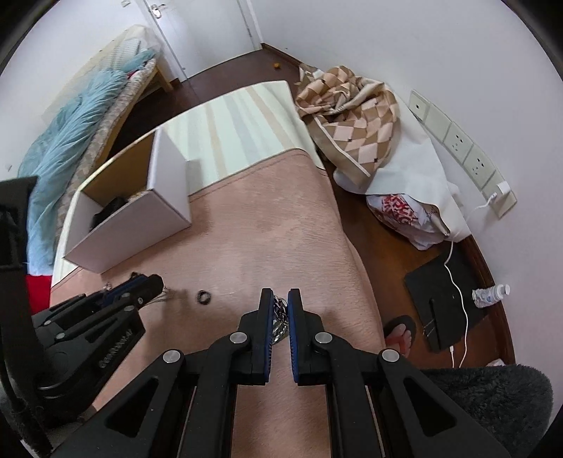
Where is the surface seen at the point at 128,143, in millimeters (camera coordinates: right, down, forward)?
(-1232, -772, 1312)

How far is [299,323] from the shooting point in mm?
89

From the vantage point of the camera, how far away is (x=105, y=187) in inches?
9.48

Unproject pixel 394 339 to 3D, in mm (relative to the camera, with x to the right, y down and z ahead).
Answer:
(301, 261, 469)

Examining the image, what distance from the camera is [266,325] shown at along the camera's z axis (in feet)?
0.289

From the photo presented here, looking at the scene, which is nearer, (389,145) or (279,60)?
(389,145)

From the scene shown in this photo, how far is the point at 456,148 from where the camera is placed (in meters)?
0.406

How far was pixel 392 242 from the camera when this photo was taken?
1.977 ft

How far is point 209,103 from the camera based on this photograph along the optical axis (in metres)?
0.344

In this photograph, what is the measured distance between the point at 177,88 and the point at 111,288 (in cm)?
225.3

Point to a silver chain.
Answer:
[280, 317]

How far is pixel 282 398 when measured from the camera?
0.451ft

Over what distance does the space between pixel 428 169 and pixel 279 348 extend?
1.861 ft

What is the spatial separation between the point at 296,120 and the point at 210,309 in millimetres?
276

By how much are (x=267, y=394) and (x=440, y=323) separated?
1.891ft

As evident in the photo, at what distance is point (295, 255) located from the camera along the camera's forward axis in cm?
18.6

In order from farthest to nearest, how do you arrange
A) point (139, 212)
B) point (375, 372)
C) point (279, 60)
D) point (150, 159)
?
point (279, 60)
point (150, 159)
point (139, 212)
point (375, 372)
